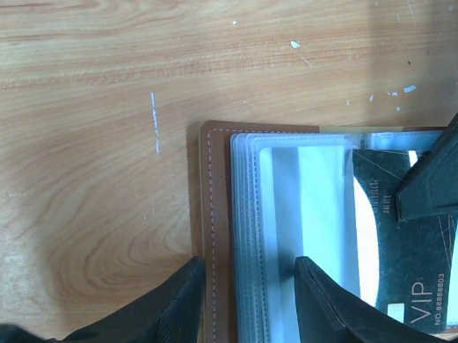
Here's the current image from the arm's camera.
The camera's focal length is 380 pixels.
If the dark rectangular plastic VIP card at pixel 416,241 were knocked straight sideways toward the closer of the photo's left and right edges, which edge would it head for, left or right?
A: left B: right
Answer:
B
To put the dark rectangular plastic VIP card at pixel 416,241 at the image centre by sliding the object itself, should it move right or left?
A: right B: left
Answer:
B
